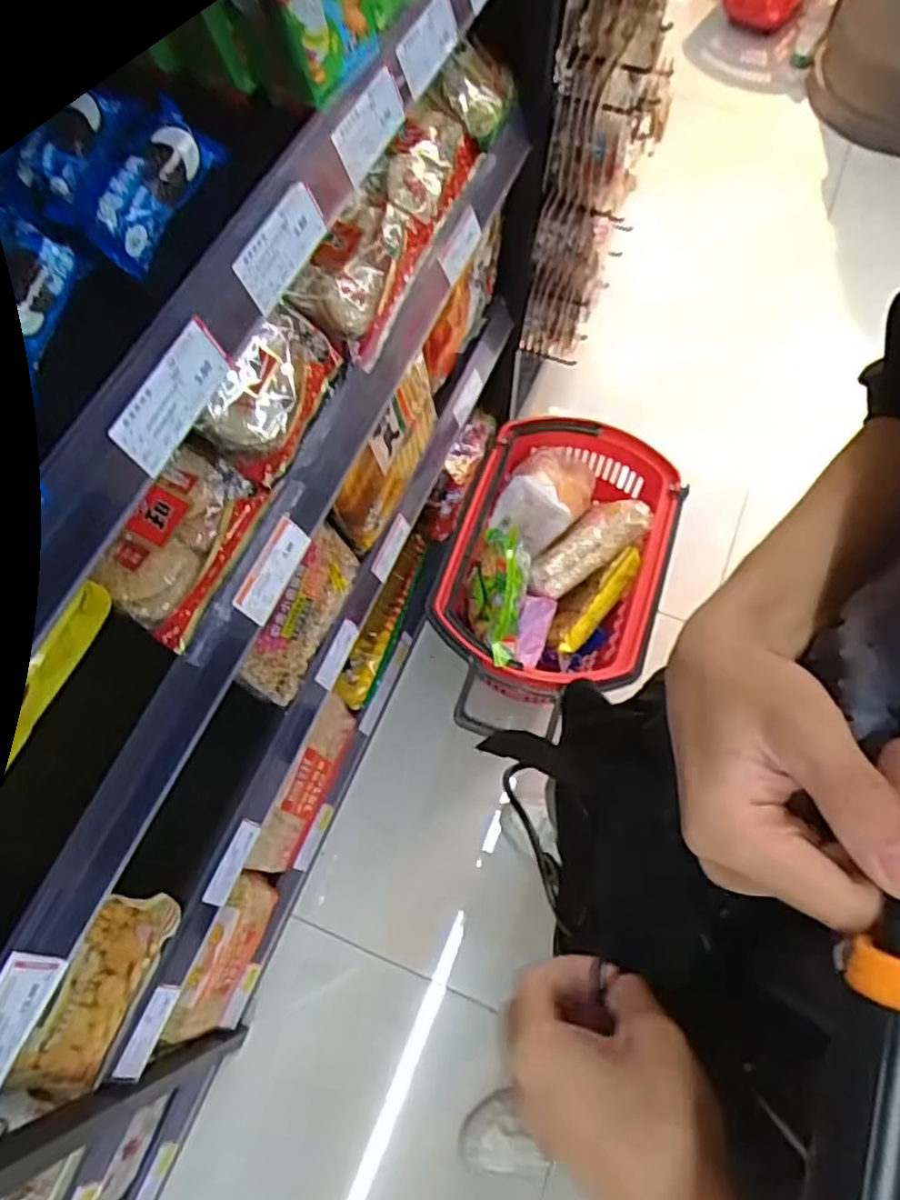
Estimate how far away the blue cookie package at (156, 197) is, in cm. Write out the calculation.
Opposite edges: (194, 127), (98, 251)
True size ≈ 9.5 cm
Size in the image = sqrt((194 - 98)^2 + (251 - 127)^2) = 157 px
Focal length ≈ 730 px
Distance from the camera = focal length * true size / size in the image = 730 * 9.5 / 157 = 44.2 cm
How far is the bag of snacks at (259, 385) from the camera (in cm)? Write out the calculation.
Opposite edges: (321, 331), (233, 466)
True size ≈ 14.6 cm
Size in the image = sqrt((321 - 233)^2 + (466 - 331)^2) = 161 px
Distance from the camera = focal length * true size / size in the image = 730 * 14.6 / 161 = 66.2 cm
